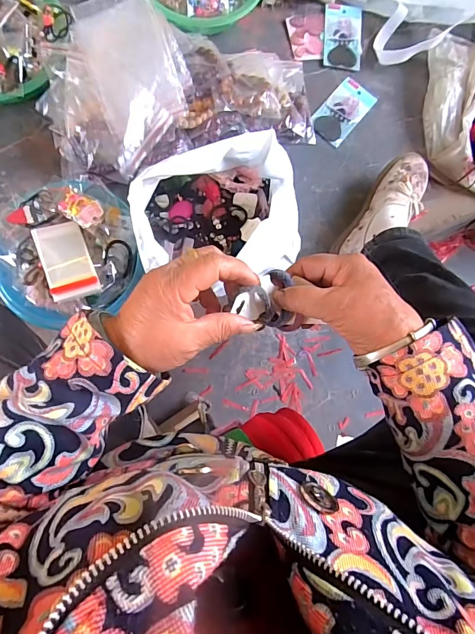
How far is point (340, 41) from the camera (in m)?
0.750
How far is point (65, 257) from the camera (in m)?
0.546
